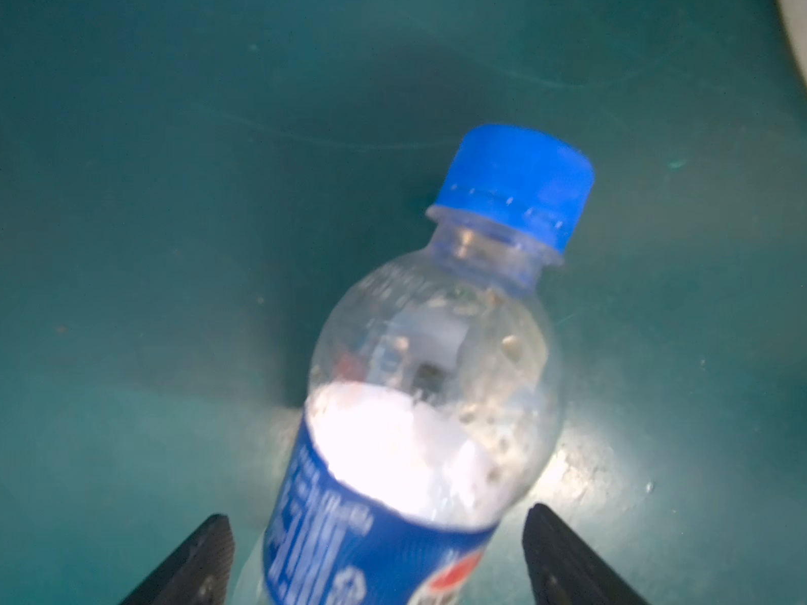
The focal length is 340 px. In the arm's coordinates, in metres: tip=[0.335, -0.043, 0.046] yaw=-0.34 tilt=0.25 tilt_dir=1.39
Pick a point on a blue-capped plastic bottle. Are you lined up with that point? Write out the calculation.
Blue-capped plastic bottle: at (372, 491)
Going straight down, the gripper lands at: (371, 453)
Gap right in the picture ≈ 0.002 m
Gap up in the picture ≈ 0.025 m (measured in the arm's xy plane; from this camera angle, the point appears below the landing spot)
Picture right, in the arm's axes = (cos(yaw), sin(yaw)) = (cos(-0.34), sin(-0.34)) = (0.943, -0.333)
Picture up, in the arm's axes = (-sin(yaw), cos(yaw)) = (0.333, 0.943)
Move = gap right * picture right + gap up * picture up = 0.002 * (0.943, -0.333) + 0.025 * (0.333, 0.943) = (0.010, 0.023) m
Goal = tip + move = (0.335, -0.043) + (0.010, 0.023) = (0.345, -0.020) m
Length of the move = sqrt(0.010^2 + 0.023^2) = 0.025 m
Lined up (within 0.02 m)? 0.025 >= 0.02, so no
